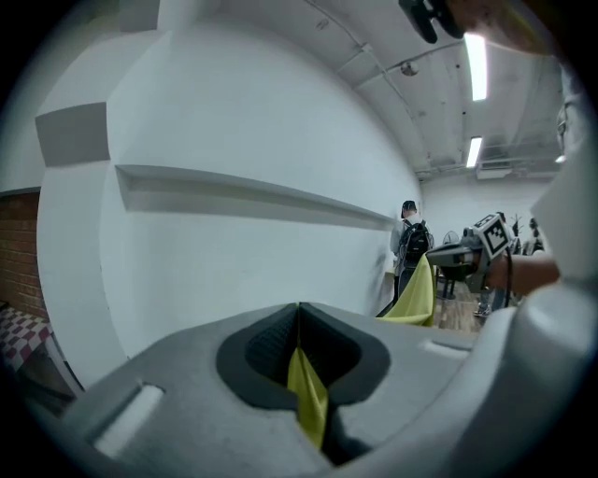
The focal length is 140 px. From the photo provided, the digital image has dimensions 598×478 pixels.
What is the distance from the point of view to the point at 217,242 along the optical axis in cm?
63.6

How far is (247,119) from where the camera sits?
1.779ft

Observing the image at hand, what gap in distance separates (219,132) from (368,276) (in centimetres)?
181.0

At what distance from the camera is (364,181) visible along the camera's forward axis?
1.165 metres

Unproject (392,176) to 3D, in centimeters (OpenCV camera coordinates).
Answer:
(134.3, -85.0, 171.0)

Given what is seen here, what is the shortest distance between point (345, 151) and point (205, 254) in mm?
1188

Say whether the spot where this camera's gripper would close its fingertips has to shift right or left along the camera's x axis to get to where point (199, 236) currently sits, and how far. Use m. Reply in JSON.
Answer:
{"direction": "left", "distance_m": 0.476}

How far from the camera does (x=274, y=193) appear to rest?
80.6 cm

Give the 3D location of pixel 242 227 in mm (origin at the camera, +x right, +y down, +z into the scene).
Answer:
(-295, -47, 710)

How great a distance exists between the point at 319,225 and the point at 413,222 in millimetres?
1126

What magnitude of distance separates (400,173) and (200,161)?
9.082 feet

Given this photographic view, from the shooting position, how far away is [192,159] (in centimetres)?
42.4

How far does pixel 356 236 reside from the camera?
1.333 metres

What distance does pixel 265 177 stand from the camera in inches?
24.21

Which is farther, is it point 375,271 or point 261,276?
point 375,271

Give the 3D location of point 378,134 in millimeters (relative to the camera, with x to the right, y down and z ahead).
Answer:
(1092, -1386, 1525)

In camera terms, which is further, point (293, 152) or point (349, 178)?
point (349, 178)

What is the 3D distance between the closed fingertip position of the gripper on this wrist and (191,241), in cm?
68.2

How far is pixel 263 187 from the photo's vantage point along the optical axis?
689mm

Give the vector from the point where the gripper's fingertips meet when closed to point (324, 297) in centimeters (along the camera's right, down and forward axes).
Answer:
(20.2, 44.2, 96.8)

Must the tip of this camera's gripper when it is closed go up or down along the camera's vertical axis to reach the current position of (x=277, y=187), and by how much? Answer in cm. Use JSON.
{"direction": "up", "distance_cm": 30.2}

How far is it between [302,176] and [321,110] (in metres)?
0.658

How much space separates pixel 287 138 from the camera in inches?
26.75

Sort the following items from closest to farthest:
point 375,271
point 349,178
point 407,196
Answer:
point 349,178 → point 375,271 → point 407,196

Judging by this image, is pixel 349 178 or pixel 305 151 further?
pixel 349 178

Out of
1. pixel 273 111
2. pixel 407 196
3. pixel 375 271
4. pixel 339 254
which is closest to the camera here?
pixel 273 111

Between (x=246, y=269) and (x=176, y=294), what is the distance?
14.73 inches
